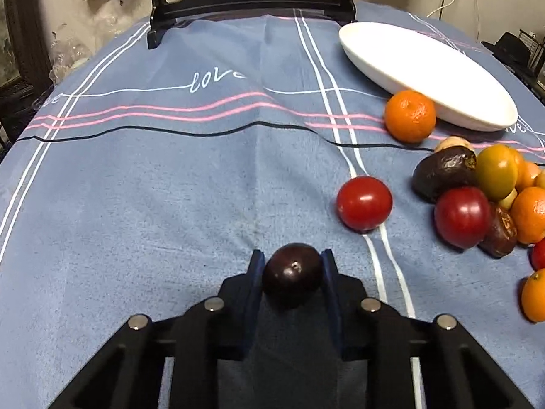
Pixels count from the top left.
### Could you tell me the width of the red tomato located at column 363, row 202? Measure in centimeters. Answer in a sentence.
A grasp on the red tomato located at column 363, row 202 requires a jaw opening of about 3.3 centimeters.

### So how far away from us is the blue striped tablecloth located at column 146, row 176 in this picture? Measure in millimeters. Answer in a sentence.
From where the picture was taken, the blue striped tablecloth located at column 146, row 176 is about 158 millimeters away.

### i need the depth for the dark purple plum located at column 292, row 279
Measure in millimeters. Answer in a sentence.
Seen from the camera, the dark purple plum located at column 292, row 279 lies at a depth of 102 millimeters.

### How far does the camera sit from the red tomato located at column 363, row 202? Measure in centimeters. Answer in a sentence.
From where the picture was taken, the red tomato located at column 363, row 202 is about 13.3 centimeters away.

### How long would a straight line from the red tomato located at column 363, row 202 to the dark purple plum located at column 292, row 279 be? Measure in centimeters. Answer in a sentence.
As the crow flies, the red tomato located at column 363, row 202 to the dark purple plum located at column 292, row 279 is 5.8 centimeters.

